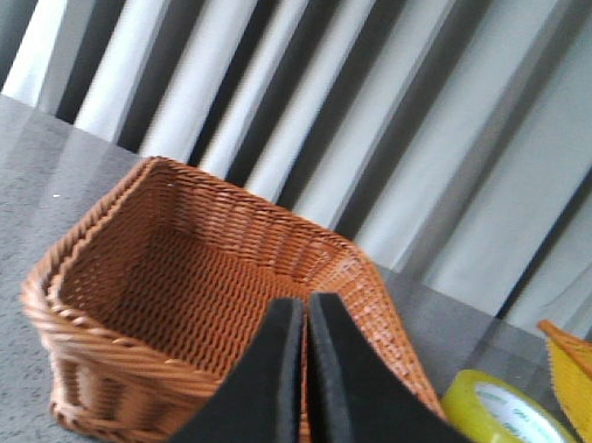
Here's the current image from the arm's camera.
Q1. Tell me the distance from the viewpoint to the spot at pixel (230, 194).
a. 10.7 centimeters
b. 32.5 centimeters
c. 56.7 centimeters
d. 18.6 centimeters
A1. c

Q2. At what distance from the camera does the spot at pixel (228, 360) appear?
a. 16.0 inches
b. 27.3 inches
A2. a

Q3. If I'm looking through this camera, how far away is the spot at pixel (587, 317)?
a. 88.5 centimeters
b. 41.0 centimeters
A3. a

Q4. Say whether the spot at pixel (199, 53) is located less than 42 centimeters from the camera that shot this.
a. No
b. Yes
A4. a

